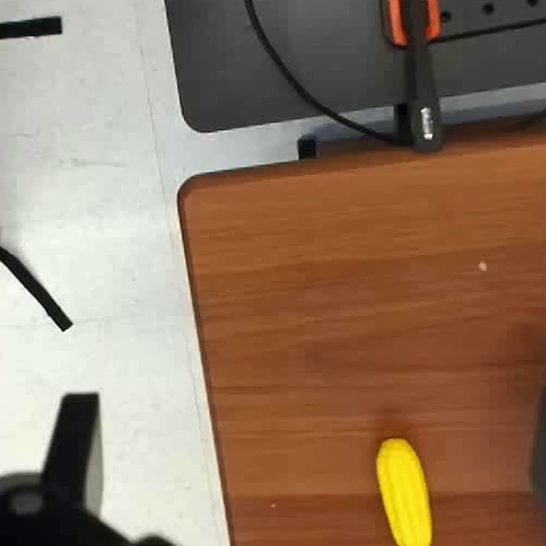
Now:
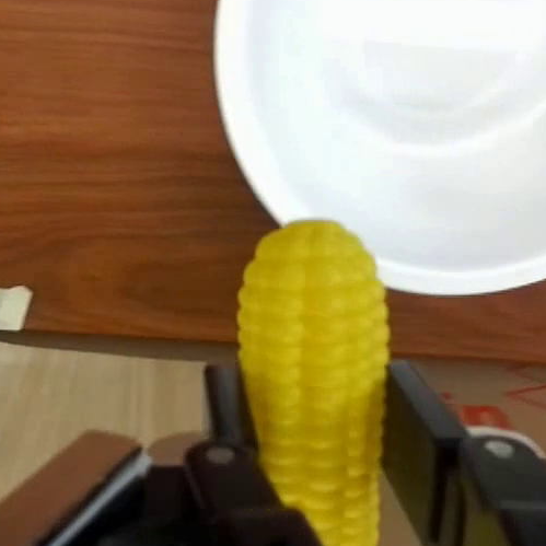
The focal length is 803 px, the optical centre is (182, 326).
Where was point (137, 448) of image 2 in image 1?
moved
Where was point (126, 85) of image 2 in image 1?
[468, 456]
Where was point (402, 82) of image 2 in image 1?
out of view
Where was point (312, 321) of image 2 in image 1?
out of view
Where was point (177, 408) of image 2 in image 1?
out of view
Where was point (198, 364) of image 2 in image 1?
out of view
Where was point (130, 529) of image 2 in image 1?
on the gripper
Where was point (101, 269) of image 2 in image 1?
out of view
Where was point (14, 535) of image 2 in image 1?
on the gripper
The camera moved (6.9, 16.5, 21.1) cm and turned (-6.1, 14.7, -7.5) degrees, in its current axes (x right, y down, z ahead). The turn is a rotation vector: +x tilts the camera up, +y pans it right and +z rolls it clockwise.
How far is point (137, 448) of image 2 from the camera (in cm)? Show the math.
Match in image 1: it moved, so can't triangulate
Depth by eye ~ 12.5 cm
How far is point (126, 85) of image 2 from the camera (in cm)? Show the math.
Match in image 1: (468, 456)
Lens distortion: small
Corrected for the turn = (468, 456) rotated by (6.1, -14.7, 7.5) degrees = (237, 386)
Shift in y = 386 - 85 = 301 px
Pixels from centre = 386 - 326 = 60 px
Depth = (focal length * move down - pixels from centre * move ahead) / shift = (803 * 16.5 - 60 * 21.1) / 301 = (13249.5 - 1266) / 301 = 11983.5 / 301 = 39.8 cm
